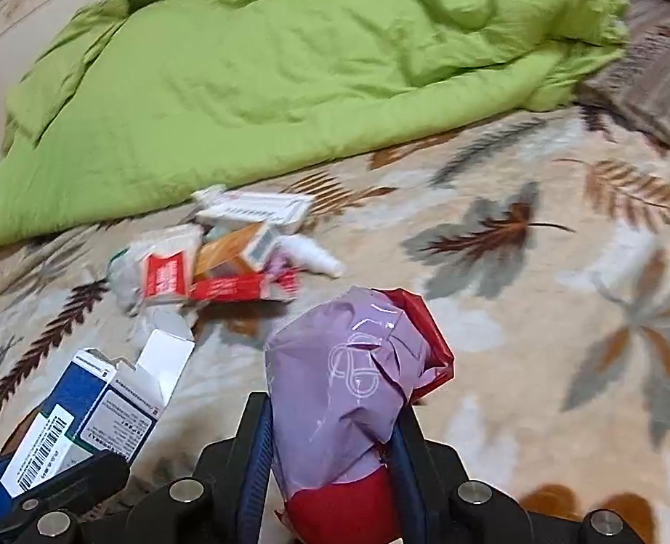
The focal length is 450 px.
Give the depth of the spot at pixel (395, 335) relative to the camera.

About 123 millimeters.

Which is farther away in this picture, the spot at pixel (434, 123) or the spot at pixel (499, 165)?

The spot at pixel (434, 123).

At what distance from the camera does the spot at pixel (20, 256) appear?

About 668 millimeters.

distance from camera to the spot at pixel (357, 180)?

About 531 millimeters.

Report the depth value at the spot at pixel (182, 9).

About 727 millimeters.

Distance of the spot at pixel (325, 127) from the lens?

About 585 millimeters.

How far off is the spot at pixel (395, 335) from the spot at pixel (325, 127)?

About 510 millimeters.

